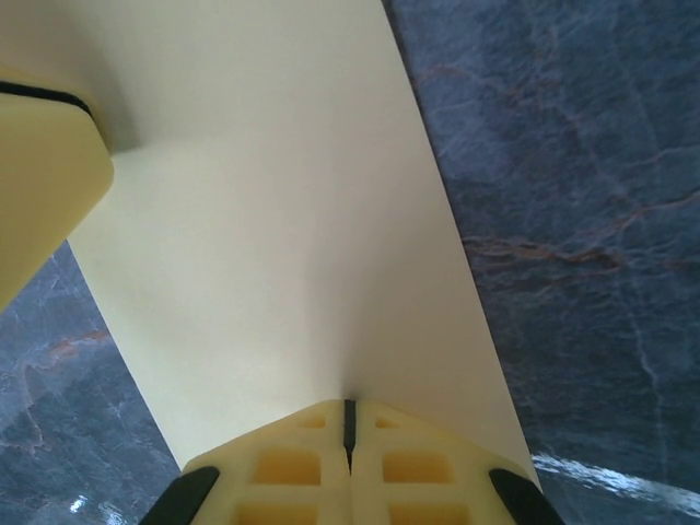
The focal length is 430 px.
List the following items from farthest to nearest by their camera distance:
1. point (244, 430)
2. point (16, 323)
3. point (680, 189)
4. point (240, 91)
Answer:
point (16, 323)
point (244, 430)
point (240, 91)
point (680, 189)

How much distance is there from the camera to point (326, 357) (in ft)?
0.293

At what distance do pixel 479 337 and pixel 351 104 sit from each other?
44 mm

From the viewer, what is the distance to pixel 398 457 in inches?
2.78

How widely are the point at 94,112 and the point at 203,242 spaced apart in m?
0.036

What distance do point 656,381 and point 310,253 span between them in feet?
0.197

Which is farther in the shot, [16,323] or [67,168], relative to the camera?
[16,323]

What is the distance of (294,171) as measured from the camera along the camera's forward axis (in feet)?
0.248

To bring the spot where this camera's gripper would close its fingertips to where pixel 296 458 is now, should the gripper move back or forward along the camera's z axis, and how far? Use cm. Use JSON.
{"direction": "back", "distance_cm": 2.2}

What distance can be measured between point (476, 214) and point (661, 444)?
4.7cm

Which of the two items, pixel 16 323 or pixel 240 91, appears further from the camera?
pixel 16 323

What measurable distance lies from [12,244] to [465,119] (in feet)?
0.231

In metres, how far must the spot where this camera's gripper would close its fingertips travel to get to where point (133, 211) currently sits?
0.068

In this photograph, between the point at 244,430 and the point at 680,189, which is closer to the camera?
the point at 680,189

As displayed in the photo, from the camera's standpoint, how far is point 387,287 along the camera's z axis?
77mm

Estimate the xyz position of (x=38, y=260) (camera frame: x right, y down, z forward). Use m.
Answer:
(-0.052, 0.000, 0.069)

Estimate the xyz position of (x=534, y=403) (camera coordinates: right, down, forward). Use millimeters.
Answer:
(31, 25, 74)

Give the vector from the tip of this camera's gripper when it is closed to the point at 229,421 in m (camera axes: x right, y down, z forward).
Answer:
(-0.034, 0.008, 0.020)

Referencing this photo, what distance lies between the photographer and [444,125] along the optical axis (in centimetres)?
6.2

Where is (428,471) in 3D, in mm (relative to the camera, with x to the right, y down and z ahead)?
(12, 36, 72)

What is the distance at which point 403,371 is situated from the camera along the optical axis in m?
0.083

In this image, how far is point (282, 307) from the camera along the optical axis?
89 mm

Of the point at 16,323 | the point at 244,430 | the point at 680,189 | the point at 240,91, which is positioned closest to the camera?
the point at 680,189

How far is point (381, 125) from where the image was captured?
6.6cm

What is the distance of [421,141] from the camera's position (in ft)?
0.212

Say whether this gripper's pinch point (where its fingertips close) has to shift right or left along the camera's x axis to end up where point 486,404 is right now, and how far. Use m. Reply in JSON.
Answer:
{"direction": "right", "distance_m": 0.024}

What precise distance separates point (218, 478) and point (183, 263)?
0.051m
